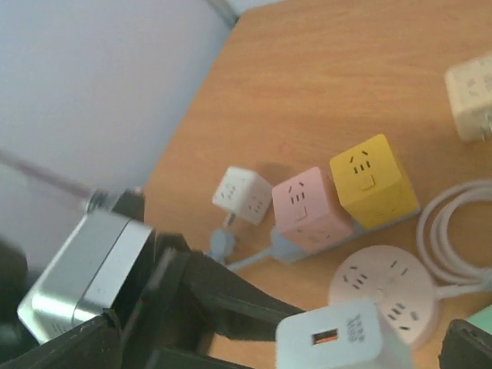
Would denying that the plug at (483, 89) is to the right of the yellow cube socket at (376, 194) be a mistake? Answer: yes
If this photo were rotated 90 degrees counterclockwise, would the yellow cube socket be below or above the plug? Answer: below
